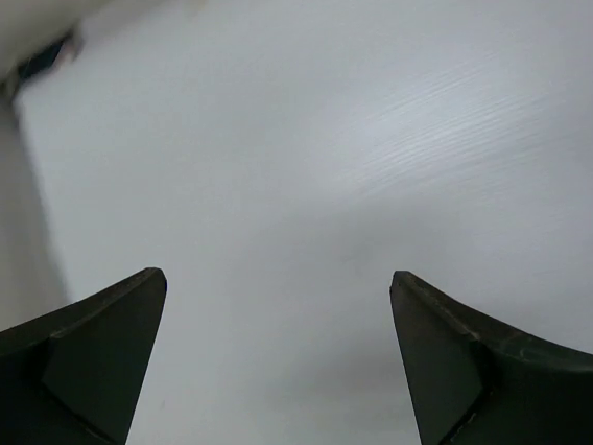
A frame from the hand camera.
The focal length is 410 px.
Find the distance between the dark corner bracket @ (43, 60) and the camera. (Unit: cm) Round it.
49 cm.
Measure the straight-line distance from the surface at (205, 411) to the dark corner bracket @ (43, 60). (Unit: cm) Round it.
That's roughly 45 cm.
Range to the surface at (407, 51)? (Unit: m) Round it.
Approximately 0.36 m.
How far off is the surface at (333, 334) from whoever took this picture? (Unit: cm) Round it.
About 38 cm.
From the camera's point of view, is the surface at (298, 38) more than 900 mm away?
no
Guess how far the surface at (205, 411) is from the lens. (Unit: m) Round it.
It's 0.43 m away.
